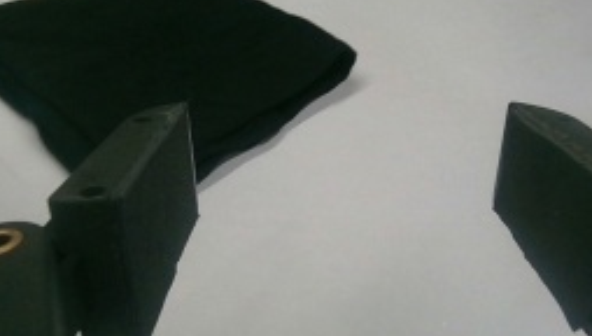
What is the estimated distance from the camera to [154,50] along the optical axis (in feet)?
0.992

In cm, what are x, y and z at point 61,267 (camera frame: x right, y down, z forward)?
(-3.3, 1.4, 7.4)

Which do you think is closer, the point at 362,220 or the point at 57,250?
the point at 57,250

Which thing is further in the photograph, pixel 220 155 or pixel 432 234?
pixel 220 155

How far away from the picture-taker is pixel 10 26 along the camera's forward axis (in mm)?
309

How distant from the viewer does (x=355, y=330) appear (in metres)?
0.196

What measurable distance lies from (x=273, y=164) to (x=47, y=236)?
0.625 feet

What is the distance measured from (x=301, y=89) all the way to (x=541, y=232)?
0.205m

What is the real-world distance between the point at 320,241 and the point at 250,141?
0.071 m

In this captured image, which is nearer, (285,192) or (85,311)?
(85,311)

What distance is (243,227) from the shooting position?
23.4cm

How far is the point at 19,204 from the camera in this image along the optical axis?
245 mm

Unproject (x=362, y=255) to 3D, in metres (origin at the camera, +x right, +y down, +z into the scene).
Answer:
(0.029, 0.038, 0.221)

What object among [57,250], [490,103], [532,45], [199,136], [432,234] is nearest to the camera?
[57,250]

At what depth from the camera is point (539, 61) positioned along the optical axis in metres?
0.336

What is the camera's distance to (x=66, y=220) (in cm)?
7.5

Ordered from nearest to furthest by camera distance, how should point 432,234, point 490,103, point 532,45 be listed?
point 432,234 → point 490,103 → point 532,45

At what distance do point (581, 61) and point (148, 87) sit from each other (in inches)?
11.13

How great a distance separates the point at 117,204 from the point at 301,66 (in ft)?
0.754

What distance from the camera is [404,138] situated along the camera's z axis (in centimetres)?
27.8

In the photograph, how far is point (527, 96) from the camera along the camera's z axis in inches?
12.07

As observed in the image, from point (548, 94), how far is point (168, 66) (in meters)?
0.231

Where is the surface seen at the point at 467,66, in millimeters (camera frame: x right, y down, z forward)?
(114, -67, 331)
